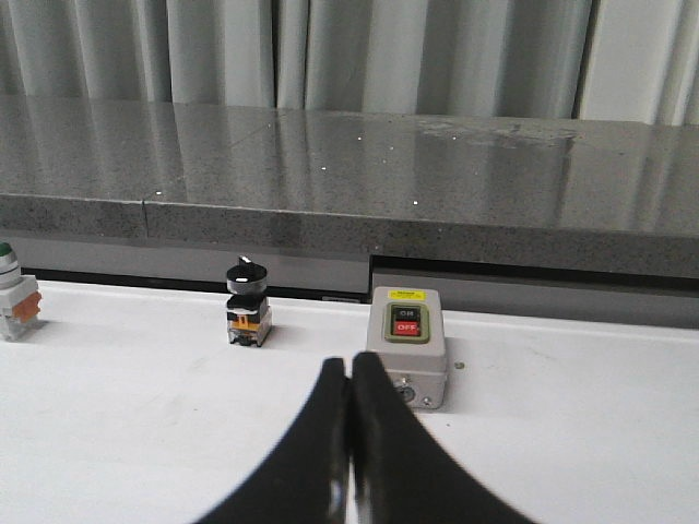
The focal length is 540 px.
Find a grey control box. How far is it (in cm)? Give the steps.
Location: (406, 324)
Opposite edges: (367, 348), (445, 348)
Size in the image = 445 - 367 = 78 px
True size ≈ 5.5 cm
Depth = focal length × true size / size in the image = 540 × 5.5 / 78 = 38.1 cm
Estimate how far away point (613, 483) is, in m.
0.336
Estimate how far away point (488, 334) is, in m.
0.489
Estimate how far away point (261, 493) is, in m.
0.066
